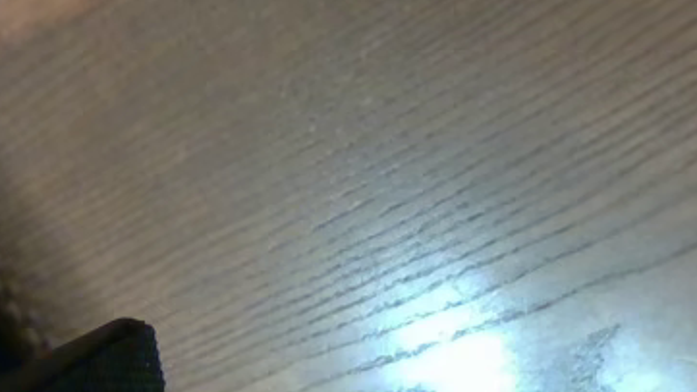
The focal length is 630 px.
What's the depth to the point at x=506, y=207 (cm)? ~21.0 cm
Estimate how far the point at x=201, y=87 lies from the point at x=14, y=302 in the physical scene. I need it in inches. ~4.7 in
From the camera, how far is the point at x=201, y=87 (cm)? ~22.4 cm
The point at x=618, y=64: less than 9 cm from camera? No
